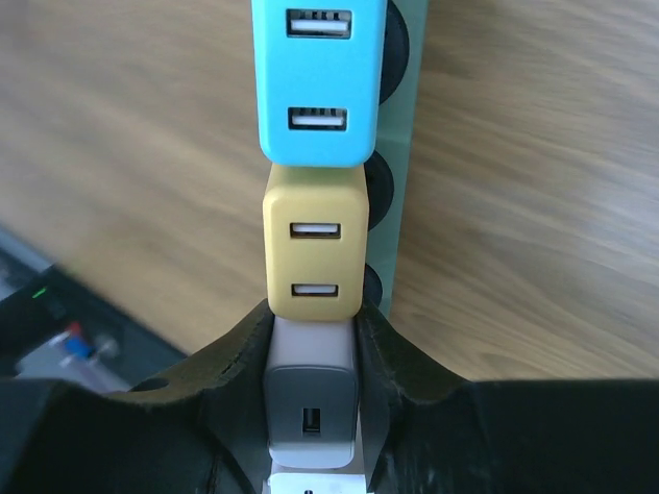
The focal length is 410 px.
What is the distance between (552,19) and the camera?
13.8 centimetres

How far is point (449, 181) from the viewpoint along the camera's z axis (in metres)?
0.185

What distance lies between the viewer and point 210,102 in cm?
22.3

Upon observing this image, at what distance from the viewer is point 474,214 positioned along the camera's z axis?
0.187 metres

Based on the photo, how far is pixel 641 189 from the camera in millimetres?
152

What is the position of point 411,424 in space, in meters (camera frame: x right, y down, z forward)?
(0.006, 0.014, 0.031)

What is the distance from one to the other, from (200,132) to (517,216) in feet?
0.574

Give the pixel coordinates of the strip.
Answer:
(397, 222)

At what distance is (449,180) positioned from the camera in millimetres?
184

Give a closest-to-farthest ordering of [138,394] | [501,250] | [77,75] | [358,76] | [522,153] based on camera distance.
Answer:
[138,394]
[358,76]
[522,153]
[501,250]
[77,75]

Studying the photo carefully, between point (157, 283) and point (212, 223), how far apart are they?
0.110 m

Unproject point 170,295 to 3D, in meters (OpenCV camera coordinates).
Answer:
(-0.135, 0.041, 0.349)

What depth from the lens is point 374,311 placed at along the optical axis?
0.117 m

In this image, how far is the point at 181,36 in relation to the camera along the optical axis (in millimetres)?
209

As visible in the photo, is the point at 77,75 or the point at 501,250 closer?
the point at 501,250

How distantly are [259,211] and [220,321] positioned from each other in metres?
0.128

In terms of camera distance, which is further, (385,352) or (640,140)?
(640,140)

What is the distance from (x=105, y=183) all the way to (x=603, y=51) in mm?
310
